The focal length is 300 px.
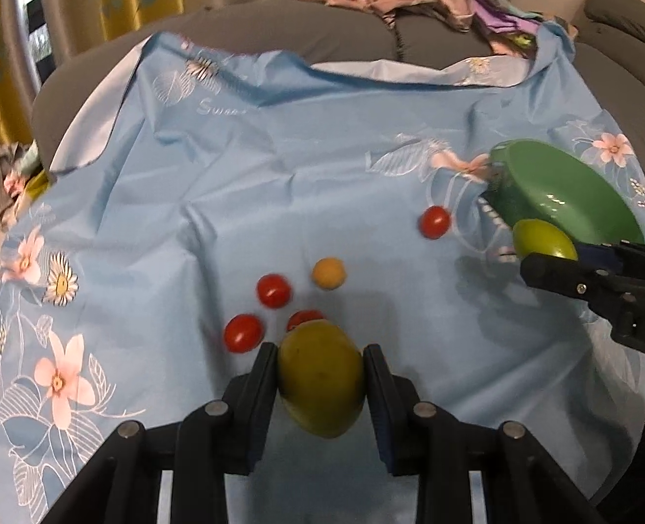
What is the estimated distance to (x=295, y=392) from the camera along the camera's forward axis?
3.75 inches

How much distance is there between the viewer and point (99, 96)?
34.6 cm

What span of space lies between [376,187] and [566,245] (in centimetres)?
21.4

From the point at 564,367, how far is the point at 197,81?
61.3cm

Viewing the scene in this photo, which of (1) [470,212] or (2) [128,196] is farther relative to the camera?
(2) [128,196]

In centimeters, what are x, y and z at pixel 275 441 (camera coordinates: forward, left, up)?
(16.5, 3.0, -11.3)

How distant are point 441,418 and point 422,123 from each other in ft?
1.51

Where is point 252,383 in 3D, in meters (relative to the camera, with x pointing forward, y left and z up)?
(0.087, 0.022, -0.038)

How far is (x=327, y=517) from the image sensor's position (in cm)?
13.0

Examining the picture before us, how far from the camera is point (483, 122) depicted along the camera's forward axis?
425 mm

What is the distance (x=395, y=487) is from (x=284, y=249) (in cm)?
21.1

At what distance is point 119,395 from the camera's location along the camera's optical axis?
0.572 feet

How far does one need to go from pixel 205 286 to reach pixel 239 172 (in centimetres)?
13.8

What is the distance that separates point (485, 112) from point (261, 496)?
61.9 cm

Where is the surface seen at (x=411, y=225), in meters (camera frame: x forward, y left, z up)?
(0.289, -0.089, 0.037)

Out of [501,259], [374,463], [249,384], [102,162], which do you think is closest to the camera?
[249,384]

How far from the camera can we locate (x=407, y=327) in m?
0.22

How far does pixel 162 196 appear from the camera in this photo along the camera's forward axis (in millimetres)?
309

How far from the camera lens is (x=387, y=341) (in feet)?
0.70

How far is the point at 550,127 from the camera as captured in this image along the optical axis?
1.691 feet

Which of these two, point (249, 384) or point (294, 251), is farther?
point (294, 251)

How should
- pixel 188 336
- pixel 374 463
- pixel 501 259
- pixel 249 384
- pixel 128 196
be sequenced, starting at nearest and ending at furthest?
pixel 249 384, pixel 374 463, pixel 188 336, pixel 501 259, pixel 128 196

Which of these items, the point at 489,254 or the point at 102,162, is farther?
the point at 102,162
